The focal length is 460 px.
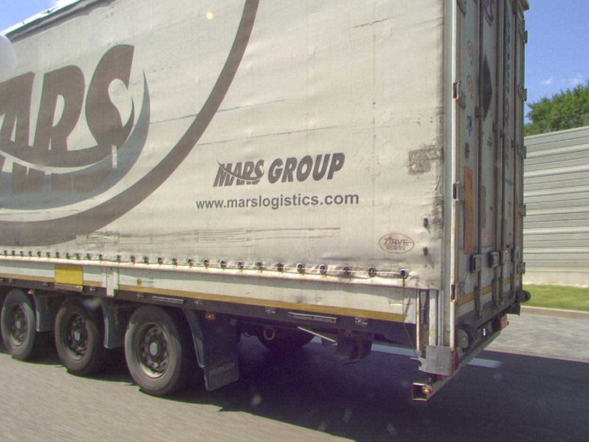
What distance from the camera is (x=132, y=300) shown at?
467cm

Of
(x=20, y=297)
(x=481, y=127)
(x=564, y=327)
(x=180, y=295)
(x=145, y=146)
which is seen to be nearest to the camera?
(x=481, y=127)

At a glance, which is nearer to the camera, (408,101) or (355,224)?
(408,101)

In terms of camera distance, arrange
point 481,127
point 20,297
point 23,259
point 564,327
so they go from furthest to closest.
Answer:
point 564,327
point 20,297
point 23,259
point 481,127

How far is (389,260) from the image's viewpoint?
9.92 feet

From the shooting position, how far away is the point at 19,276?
5973 mm

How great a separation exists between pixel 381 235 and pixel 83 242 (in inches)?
137

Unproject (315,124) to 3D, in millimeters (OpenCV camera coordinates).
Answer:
(160, -674, 3394)

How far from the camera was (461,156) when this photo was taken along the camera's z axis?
2762 mm

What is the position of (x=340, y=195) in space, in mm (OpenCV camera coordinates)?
(334, -169, 3254)

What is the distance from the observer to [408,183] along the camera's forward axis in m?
2.98

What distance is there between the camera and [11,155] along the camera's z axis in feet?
19.9

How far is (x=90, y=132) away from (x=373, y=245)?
3.45 m

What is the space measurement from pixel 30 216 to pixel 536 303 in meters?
5.53

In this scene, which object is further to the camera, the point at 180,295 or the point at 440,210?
the point at 180,295

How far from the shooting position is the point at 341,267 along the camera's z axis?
127 inches

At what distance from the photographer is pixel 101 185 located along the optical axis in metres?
4.93

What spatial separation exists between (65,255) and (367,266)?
3681 mm

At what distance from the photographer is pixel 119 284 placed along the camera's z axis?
4.94 meters

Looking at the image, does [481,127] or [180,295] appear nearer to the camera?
[481,127]

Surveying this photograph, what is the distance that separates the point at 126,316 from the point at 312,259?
8.12 ft

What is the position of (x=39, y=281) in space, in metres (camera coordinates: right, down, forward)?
(-3.00, 0.69, 5.68)

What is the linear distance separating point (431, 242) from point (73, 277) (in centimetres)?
406
